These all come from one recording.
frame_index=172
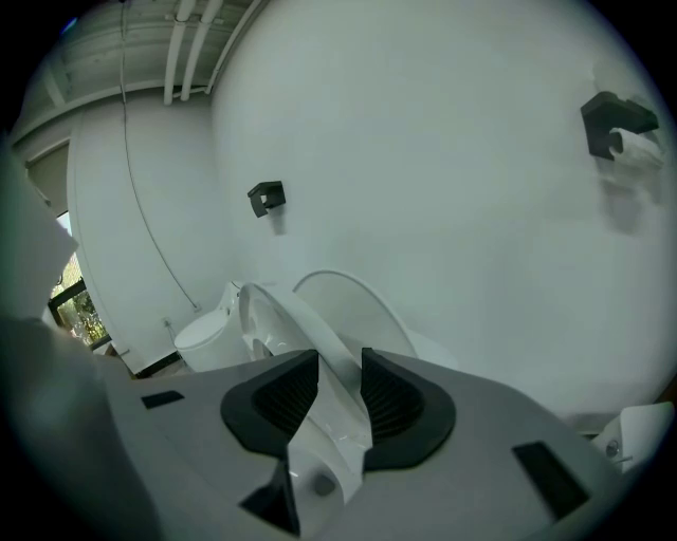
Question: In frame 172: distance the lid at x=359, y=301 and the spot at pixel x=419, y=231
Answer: Approx. 0.273 m

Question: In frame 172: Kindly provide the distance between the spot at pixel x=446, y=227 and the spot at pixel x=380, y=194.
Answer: Approx. 0.185 m

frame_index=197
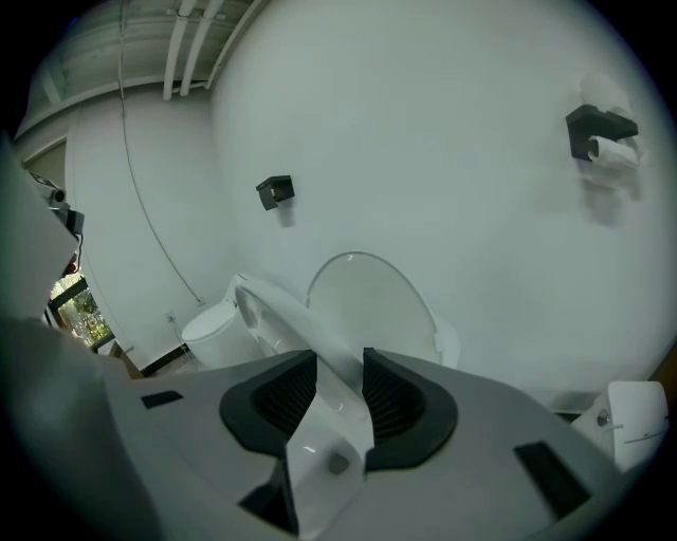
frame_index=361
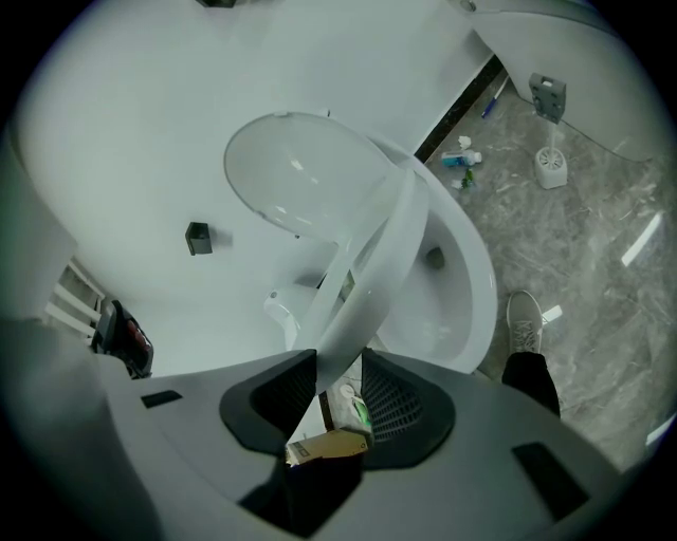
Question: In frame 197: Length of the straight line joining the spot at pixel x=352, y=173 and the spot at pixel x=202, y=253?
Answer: Approx. 1.509 m

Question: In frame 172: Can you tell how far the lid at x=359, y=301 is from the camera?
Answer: Approx. 0.190 m

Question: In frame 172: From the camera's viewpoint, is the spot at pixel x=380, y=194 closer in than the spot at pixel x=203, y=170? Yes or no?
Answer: Yes

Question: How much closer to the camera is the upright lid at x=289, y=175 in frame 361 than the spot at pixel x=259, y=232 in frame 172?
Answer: 0.524 m

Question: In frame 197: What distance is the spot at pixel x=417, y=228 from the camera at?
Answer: Approx. 0.424 m

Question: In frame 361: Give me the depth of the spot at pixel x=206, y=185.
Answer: Approx. 0.546 m

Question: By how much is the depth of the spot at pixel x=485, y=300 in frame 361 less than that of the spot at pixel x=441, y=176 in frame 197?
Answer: 0.122 m

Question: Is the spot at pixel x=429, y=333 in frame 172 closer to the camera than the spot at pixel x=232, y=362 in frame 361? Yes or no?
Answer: Yes

